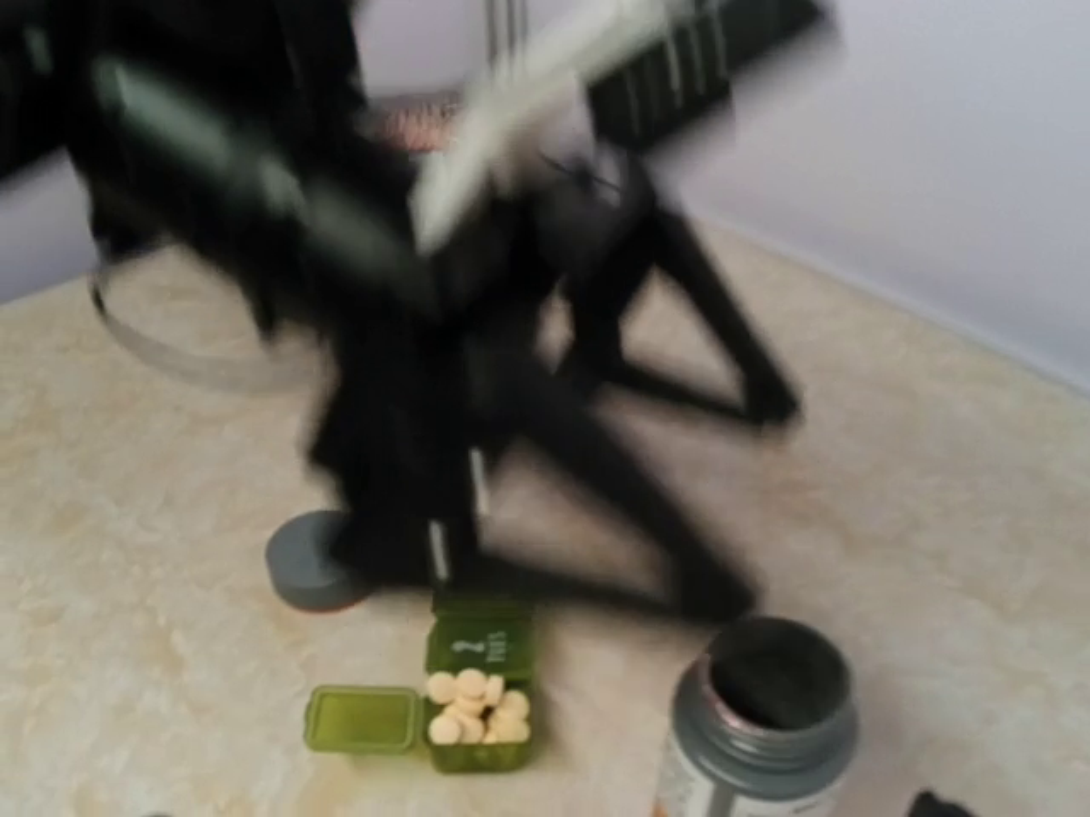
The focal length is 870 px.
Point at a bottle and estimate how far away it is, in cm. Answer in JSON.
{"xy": [762, 741], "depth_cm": 20.4}
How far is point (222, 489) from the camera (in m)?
0.449
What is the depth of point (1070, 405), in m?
0.489
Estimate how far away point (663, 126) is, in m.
0.164
